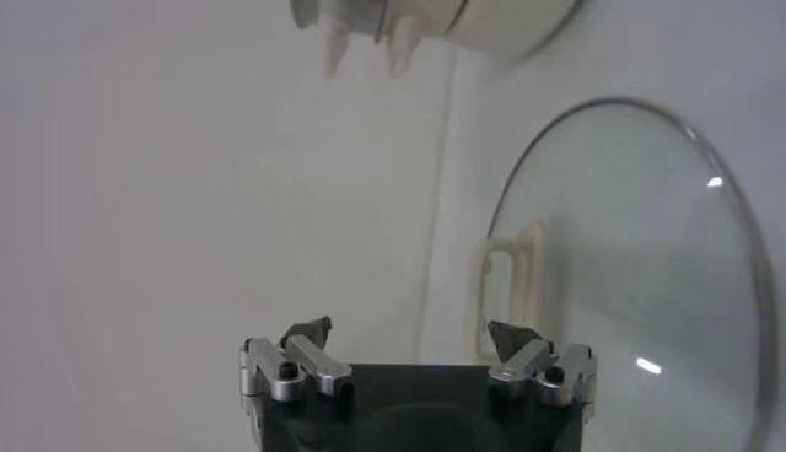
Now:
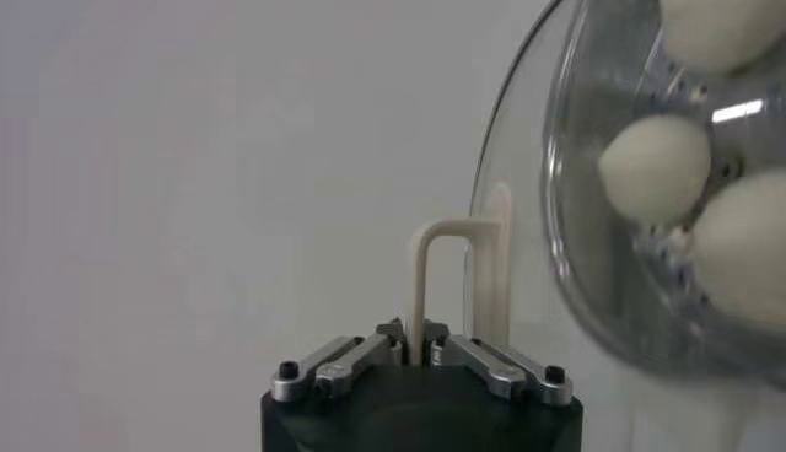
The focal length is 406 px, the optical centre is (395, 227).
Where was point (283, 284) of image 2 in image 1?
[143, 92]
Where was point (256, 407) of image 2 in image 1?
[124, 194]
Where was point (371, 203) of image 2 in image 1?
[218, 25]
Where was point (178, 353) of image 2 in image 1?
[51, 149]
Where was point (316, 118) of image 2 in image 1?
out of view
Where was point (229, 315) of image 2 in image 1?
[96, 118]
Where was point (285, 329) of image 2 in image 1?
[146, 130]
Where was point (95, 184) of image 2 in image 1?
out of view
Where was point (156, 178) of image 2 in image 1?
out of view
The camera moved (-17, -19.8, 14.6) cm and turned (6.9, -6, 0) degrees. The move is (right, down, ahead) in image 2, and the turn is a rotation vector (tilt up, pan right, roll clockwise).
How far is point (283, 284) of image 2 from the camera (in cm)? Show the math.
In image 1: (143, 92)
Lens distortion: small
Without the rotation = (143, 92) rotated by (-6.9, 6, 0) degrees = (205, 150)
Parallax in y = 150 - 284 = -134 px
Pixels from centre = 150 - 227 = -77 px
Depth = (focal length · move down - pixels from centre · move ahead) / parallax = (406 · (-19.8) - (-77) · 14.6) / (-134) = (-8038.8 - (-1124.2)) / (-134) = -6914.6 / (-134) = 51.6 cm
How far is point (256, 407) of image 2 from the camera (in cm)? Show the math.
In image 1: (124, 194)
Lens distortion: small
Without the rotation = (124, 194) rotated by (-6.9, 6, 0) degrees = (182, 244)
Parallax in y = 244 - 407 = -163 px
Pixels from centre = 244 - 227 = 17 px
Depth = (focal length · move down - pixels from centre · move ahead) / parallax = (406 · (-19.8) - 17 · 14.6) / (-163) = (-8038.8 - 248.2) / (-163) = -8287 / (-163) = 50.8 cm
